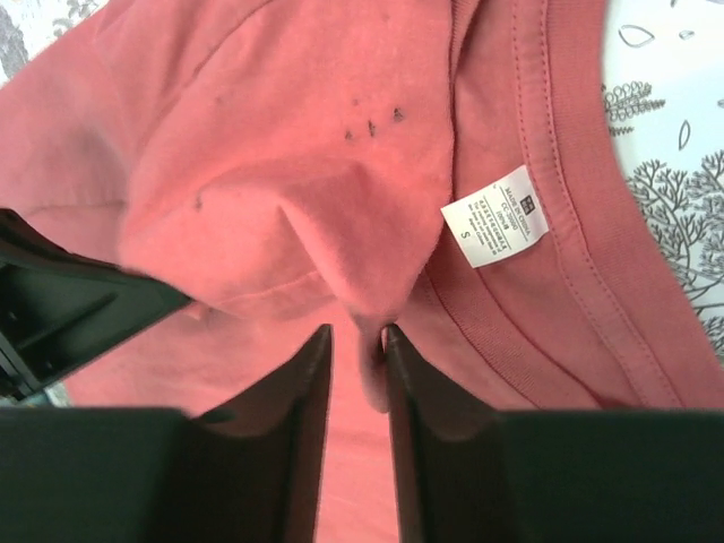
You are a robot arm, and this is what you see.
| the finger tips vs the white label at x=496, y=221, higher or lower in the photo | Lower |
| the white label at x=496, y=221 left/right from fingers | Right: 4.7cm |
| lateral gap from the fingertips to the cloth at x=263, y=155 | Left: 4.6cm |
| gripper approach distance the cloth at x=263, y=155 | 9.6cm |
